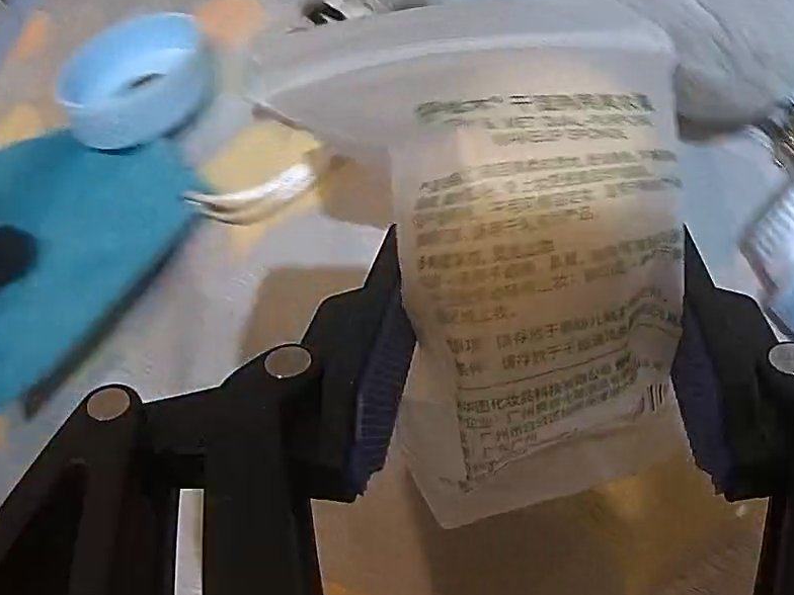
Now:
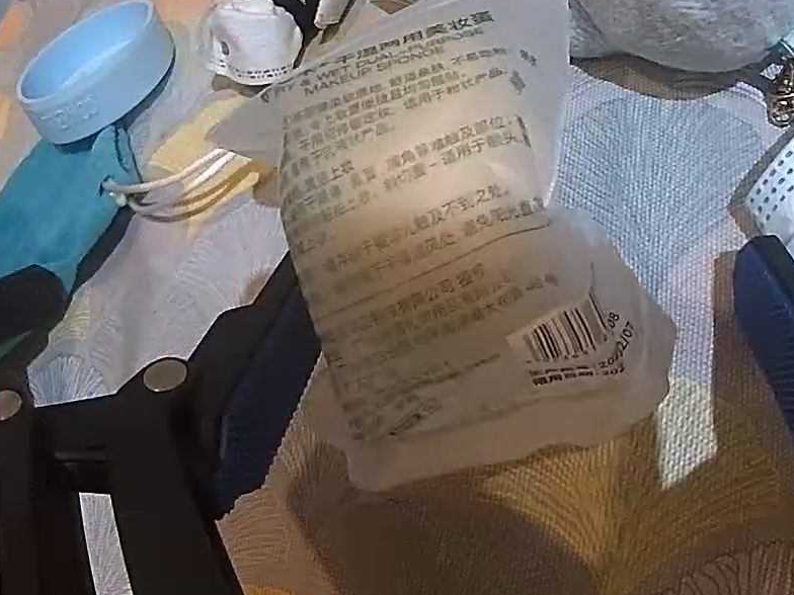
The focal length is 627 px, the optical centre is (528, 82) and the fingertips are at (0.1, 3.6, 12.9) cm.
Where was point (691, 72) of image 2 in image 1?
[707, 120]
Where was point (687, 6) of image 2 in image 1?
[709, 71]
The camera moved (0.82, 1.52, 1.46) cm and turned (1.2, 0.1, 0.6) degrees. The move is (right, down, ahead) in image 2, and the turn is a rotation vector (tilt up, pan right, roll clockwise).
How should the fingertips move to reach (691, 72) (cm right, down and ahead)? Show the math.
In image 1: (707, 120)
Lens distortion: small
With the camera's turn undone = (707, 120) rotated by (-1.2, -0.1, -0.6) degrees = (707, 131)
Disparity in y = 131 - 72 = 59 px
Pixels from centre = 131 - 82 = 49 px
Depth = (focal length * move down - pixels from centre * move ahead) / disparity = (627 * 1.52 - 49 * 1.46) / 59 = (953.04 - 71.54) / 59 = 881.5 / 59 = 14.9 cm
Right of the camera = (x - centre x) * depth / focal length = (691 - 528) * 14.9 / 627 = 3.9 cm
Down from the camera = (y - centre y) * depth / focal length = (72 - 82) * 14.9 / 627 = -0.2 cm
Offset = (right, down, depth) - fingertips = (3.9, -0.2, 14.9) - (0.1, 3.6, 12.9) = (3.8, -3.8, 2.0) cm
Between the fingers? no
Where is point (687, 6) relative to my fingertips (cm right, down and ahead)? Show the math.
In image 1: (709, 71)
Lens distortion: small
With the camera's turn undone = (709, 71) rotated by (-1.2, -0.1, -0.6) degrees = (708, 82)
Disparity in y = 82 - 6 = 76 px
Pixels from centre = 82 - 82 = 0 px
Depth = (focal length * move down - pixels from centre * move ahead) / disparity = (627 * 1.52 - 0 * 1.46) / 76 = (953.04 - 0) / 76 = 953.04 / 76 = 12.5 cm
Right of the camera: about 3.3 cm
Down from the camera: about -1.6 cm
Offset = (right, down, depth) - fingertips = (3.3, -1.6, 12.5) - (0.1, 3.6, 12.9) = (3.2, -5.2, -0.4) cm
Between the fingers? no
